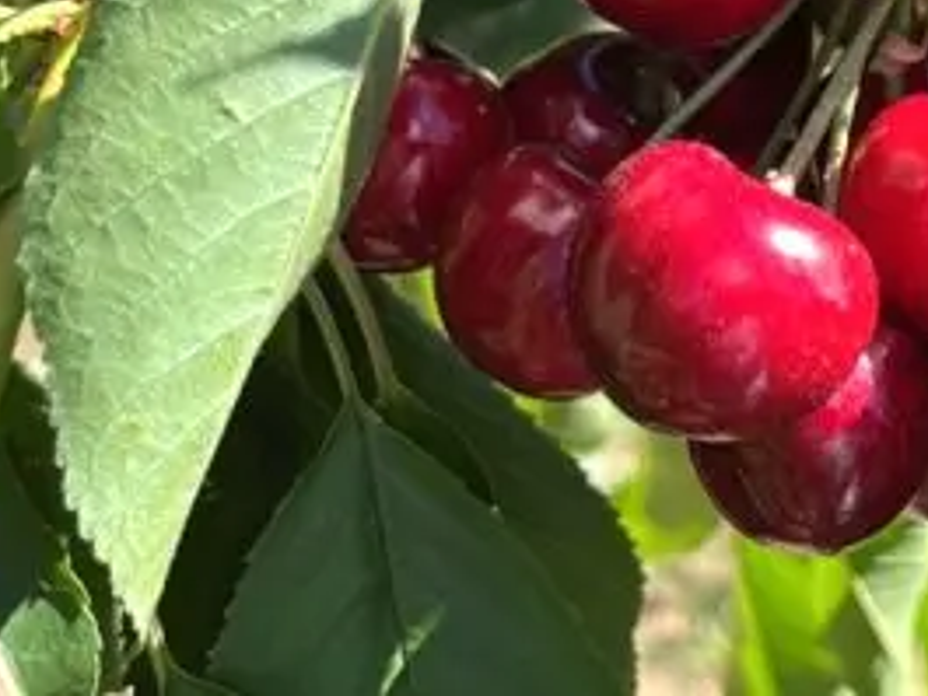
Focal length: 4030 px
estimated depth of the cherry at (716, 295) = 35.3 centimeters.
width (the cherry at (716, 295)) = 2.7 centimeters.
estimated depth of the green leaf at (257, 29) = 32.3 centimeters.
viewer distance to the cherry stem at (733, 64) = 39.3 centimeters.
